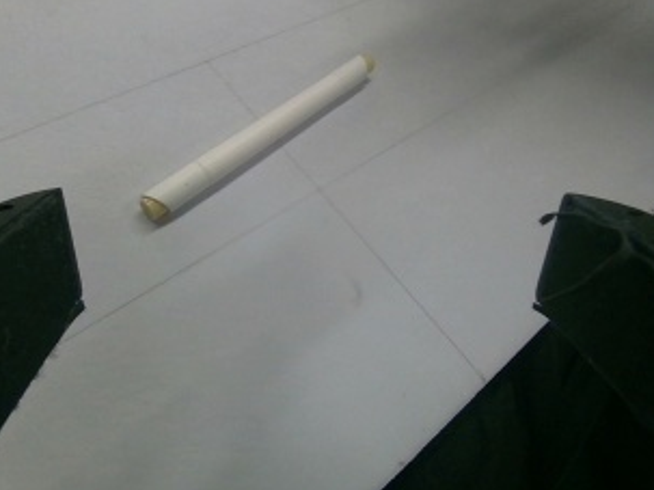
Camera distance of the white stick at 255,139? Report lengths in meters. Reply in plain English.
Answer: The white stick at 255,139 has a depth from the camera of 0.212 meters.
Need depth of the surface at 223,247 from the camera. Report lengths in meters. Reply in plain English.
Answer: Measured from the camera, the surface at 223,247 is 0.191 meters away.
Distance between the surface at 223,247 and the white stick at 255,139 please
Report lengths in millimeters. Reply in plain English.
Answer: Between the surface at 223,247 and the white stick at 255,139, the distance is 54 millimeters.
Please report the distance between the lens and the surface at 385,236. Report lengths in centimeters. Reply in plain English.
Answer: Seen from the camera, the surface at 385,236 lies at a depth of 21.5 centimeters.
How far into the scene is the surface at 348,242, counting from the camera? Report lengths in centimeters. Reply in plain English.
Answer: The estimated depth of the surface at 348,242 from the camera is 20.8 centimeters.
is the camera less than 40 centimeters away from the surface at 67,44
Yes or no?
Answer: Yes
